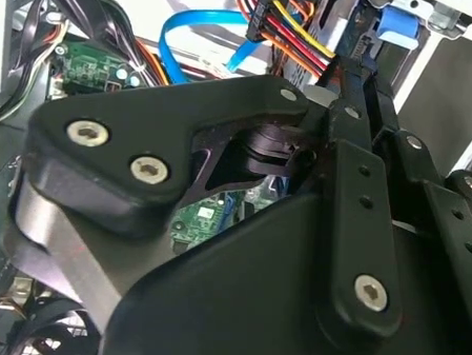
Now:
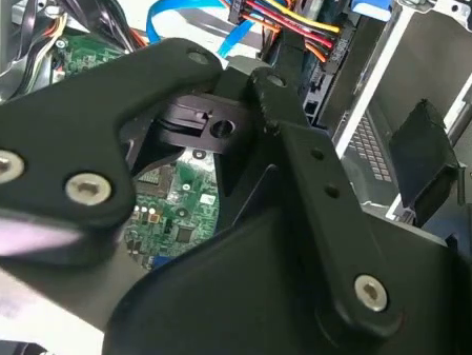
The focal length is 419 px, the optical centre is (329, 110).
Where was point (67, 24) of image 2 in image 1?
[68, 30]
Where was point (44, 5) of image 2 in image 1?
[45, 11]
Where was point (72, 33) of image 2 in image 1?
[71, 39]
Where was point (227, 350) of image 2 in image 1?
on the gripper
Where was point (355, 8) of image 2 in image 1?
[383, 36]
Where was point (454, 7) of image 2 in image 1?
out of view
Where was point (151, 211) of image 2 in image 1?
hidden
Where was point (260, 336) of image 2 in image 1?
on the gripper
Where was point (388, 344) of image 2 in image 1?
on the gripper
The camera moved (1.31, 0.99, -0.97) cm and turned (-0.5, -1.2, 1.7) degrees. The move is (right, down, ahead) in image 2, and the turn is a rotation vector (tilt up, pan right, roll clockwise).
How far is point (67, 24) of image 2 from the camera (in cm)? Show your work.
Match in image 1: (68, 30)
Lens distortion: small
With the camera's turn undone = (68, 30) rotated by (0.5, 1.2, -1.7) degrees = (77, 35)
Shift in y = 35 - 24 = 11 px
Pixels from centre = 35 - 110 = -75 px
Depth = (focal length * move down - pixels from centre * move ahead) / shift = (419 * 0.99 - (-75) * (-0.97)) / 11 = (414.81 - 72.75) / 11 = 342.06 / 11 = 31.1 cm
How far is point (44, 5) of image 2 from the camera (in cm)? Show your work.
Match in image 1: (45, 11)
Lens distortion: small
With the camera's turn undone = (45, 11) rotated by (0.5, 1.2, -1.7) degrees = (54, 17)
Shift in y = 17 - 5 = 12 px
Pixels from centre = 17 - 110 = -93 px
Depth = (focal length * move down - pixels from centre * move ahead) / shift = (419 * 0.99 - (-93) * (-0.97)) / 12 = (414.81 - 90.21) / 12 = 324.6 / 12 = 27.1 cm
